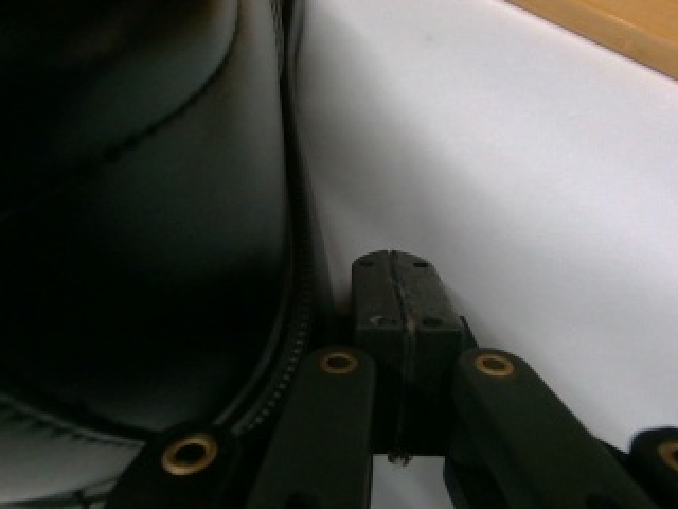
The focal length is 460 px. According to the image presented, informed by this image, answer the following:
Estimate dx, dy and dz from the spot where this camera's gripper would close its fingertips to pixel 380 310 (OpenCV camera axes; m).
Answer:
(-0.003, 0.003, -0.033)

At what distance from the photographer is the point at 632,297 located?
0.407 ft

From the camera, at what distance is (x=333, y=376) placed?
68 mm

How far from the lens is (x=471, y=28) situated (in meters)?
0.161

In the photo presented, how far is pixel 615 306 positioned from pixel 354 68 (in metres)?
0.111

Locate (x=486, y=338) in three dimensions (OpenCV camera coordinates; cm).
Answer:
(4.0, 2.3, 12.5)

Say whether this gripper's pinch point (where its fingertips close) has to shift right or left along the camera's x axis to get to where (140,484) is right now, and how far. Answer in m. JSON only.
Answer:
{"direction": "left", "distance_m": 0.032}

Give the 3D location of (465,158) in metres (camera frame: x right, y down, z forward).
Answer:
(0.039, -0.029, 0.140)

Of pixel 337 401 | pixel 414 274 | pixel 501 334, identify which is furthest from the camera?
pixel 501 334

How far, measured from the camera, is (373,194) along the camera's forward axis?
142mm

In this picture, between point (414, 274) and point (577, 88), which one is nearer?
point (414, 274)

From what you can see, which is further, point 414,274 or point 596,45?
point 596,45

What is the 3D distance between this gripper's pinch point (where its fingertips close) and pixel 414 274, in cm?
2.0

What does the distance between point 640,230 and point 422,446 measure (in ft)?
0.315

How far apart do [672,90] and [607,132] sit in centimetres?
2.8

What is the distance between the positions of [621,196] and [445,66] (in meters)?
0.069

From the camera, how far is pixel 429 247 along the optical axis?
13.6 centimetres

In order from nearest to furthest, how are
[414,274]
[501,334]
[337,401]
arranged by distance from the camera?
1. [337,401]
2. [414,274]
3. [501,334]

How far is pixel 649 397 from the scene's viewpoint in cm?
11.4

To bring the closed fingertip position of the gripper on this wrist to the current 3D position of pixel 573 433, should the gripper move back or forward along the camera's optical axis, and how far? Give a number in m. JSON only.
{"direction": "back", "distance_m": 0.057}

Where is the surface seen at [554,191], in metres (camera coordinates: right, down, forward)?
(0.063, -0.018, 0.135)

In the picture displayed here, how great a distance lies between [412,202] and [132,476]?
10.6cm

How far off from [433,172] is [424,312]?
0.072m

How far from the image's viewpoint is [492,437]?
0.058 metres

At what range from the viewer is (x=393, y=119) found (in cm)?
14.8

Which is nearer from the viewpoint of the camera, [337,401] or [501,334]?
[337,401]

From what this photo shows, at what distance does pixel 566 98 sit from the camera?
14.4 cm
